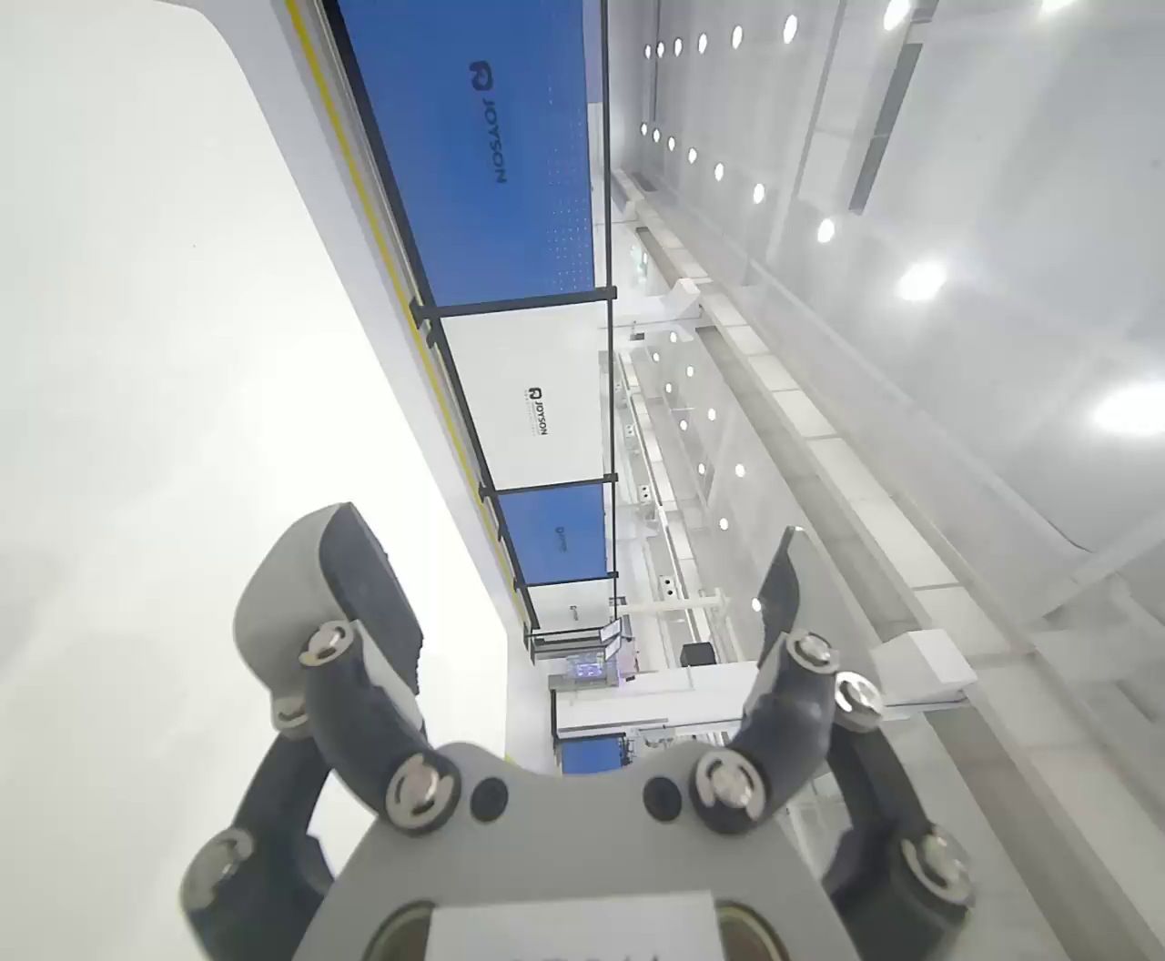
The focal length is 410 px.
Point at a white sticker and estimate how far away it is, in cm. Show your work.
Pixel: (653, 925)
Opposite edges: (430, 926), (717, 926)
Size in pixels = 717 - 430 = 287 px
Actual size ≈ 3.3 cm
Depth = focal length · actual size / size in pixels = 410 · 3.3 / 287 = 4.7 cm
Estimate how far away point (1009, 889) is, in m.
2.32
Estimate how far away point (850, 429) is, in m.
3.54
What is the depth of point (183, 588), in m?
0.22
